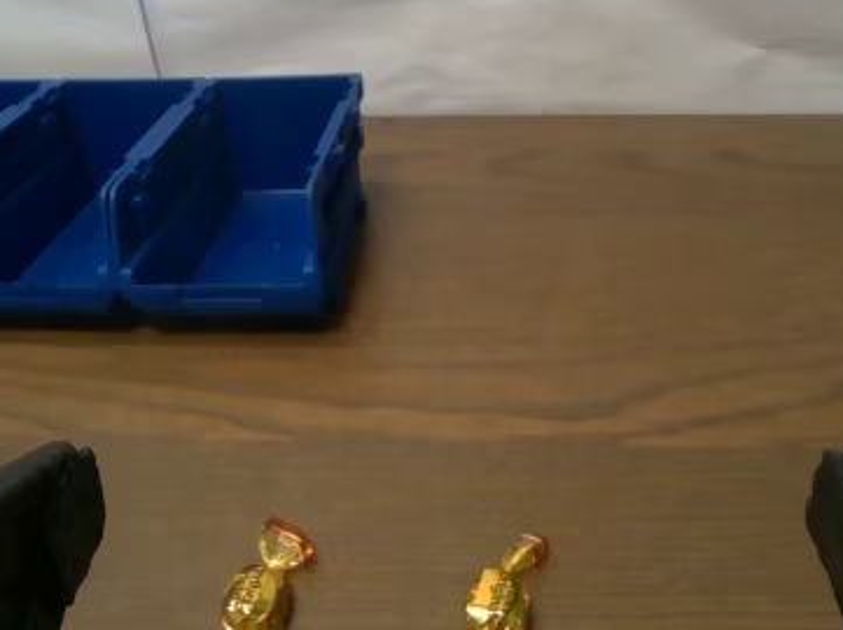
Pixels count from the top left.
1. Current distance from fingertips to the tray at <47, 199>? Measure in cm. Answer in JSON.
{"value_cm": 44.3}
